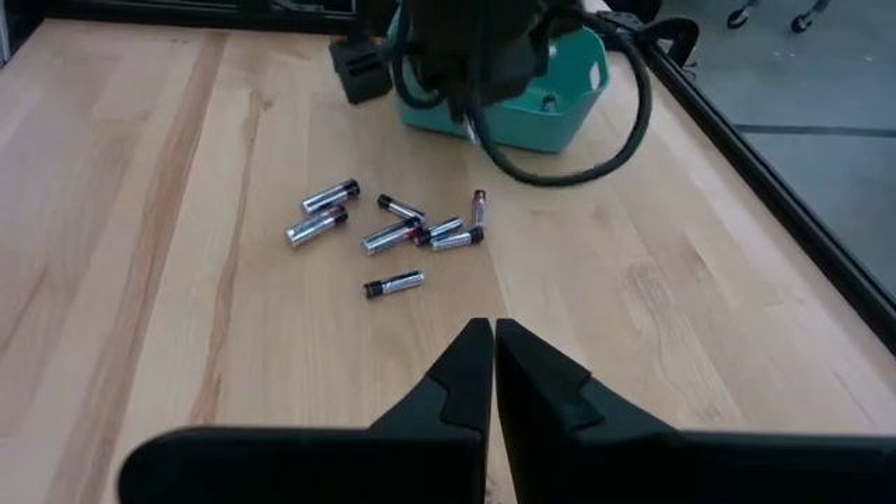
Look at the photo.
How much left-right adjustment before the fingers are lined up with the silver battery at (331, 217)?
A) right: 10.4 centimetres B) left: 10.4 centimetres
B) left: 10.4 centimetres
How much left-right adjustment before the fingers are lined up with the teal tray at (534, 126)?
A) right: 6.7 centimetres B) left: 6.7 centimetres
A) right: 6.7 centimetres
which way in the cam pic up or down so the jaws face the teal tray
A) down B) up
B) up
distance from fingertips to the silvery battery at (465, 238)?
A) 12.2 centimetres B) 25.1 centimetres
B) 25.1 centimetres
